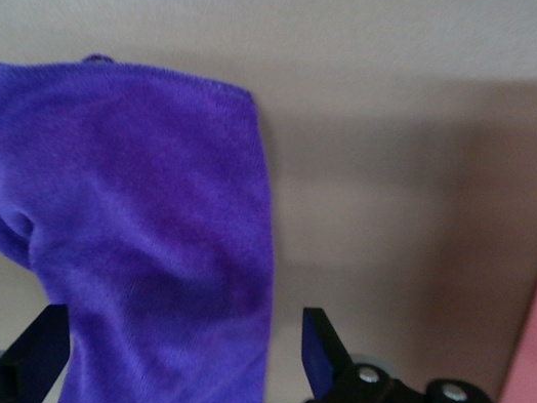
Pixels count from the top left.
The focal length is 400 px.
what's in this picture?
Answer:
a purple fuzzy cloth lies on a plain beige surface between two dark gripper fingers, with a bit of something pink at the right edge.
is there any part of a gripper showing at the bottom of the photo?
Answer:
yes, dark gripper fingers show along the bottom edge.
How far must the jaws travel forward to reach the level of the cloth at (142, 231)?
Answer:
2 centimeters
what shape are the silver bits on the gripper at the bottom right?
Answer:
they're round.
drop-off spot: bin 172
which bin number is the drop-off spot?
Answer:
the drop-off spot is bin 172.
